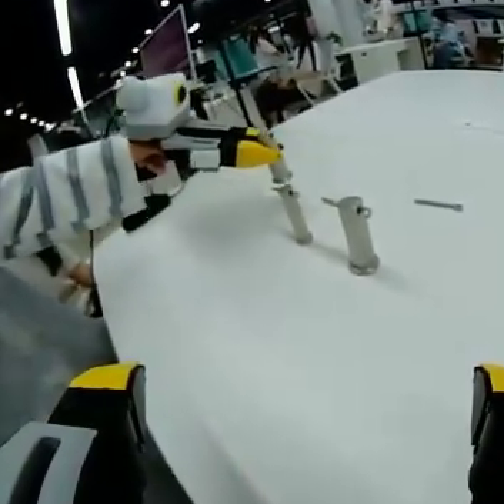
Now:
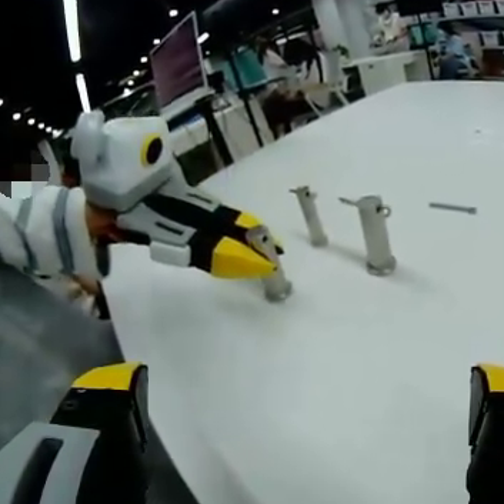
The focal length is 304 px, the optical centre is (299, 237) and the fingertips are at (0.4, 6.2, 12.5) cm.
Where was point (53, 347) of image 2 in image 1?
[50, 346]
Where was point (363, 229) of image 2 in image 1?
[344, 229]
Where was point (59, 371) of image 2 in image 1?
[56, 371]
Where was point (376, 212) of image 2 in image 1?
[356, 213]
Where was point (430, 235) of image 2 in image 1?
[416, 233]
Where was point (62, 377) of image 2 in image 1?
[59, 377]
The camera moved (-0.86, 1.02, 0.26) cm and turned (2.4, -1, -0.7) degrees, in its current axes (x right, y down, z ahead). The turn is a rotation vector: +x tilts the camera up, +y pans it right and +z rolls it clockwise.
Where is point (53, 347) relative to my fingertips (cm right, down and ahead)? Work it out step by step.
Same point in image 1: (50, 346)
Lens distortion: too large to triangulate
Depth ≈ 20.6 cm
Right of the camera ≈ -23.7 cm
Down from the camera ≈ 10.6 cm
From the fingertips = (right, down, depth) − fingertips = (-23.7, 10.6, 20.6) − (0.4, 6.2, 12.5) = (-24.1, 4.4, 8.1) cm
Between the fingers? no
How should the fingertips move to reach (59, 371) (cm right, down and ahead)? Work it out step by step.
Same point in image 1: (56, 371)
Lens distortion: too large to triangulate
Depth ≈ 18.9 cm
Right of the camera ≈ -21.7 cm
Down from the camera ≈ 12.2 cm
From the fingertips = (right, down, depth) − fingertips = (-21.7, 12.2, 18.9) − (0.4, 6.2, 12.5) = (-22.1, 6.0, 6.4) cm
Between the fingers? no
